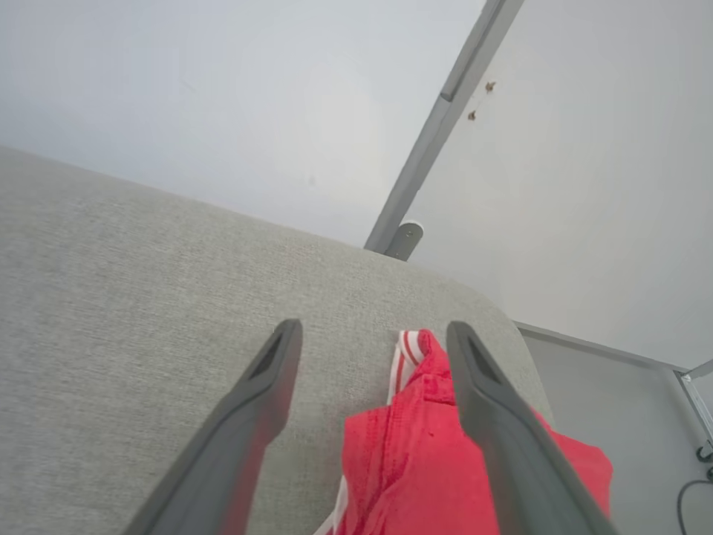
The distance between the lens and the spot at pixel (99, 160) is 45.1 cm.
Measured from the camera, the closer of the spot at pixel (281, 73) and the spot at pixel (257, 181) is the spot at pixel (281, 73).
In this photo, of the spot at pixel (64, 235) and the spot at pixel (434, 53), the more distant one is the spot at pixel (434, 53).
